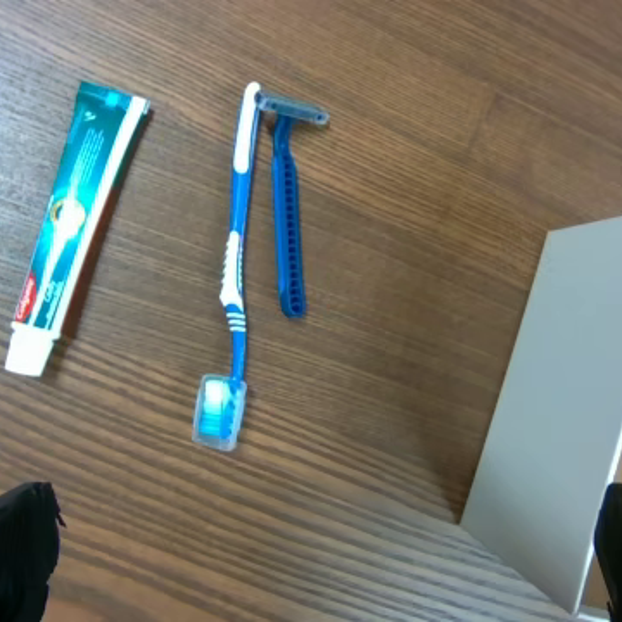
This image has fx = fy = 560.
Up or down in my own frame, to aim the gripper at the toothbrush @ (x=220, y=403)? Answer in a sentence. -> In the gripper frame, pointing straight at the toothbrush @ (x=220, y=403) requires the gripper to move down.
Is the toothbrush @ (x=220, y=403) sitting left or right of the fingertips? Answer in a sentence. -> To line up with the toothbrush @ (x=220, y=403), the gripper must shift left.
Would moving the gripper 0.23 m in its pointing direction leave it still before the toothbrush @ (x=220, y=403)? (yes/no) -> No.
